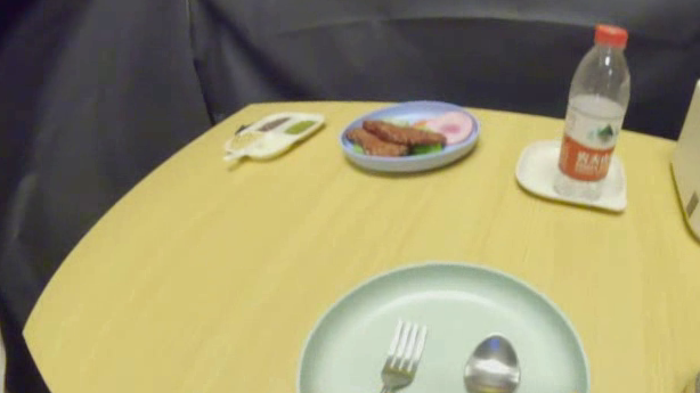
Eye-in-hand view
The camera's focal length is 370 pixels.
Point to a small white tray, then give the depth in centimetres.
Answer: x=540, y=168, 42.3 centimetres
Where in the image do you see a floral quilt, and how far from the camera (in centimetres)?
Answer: Not found
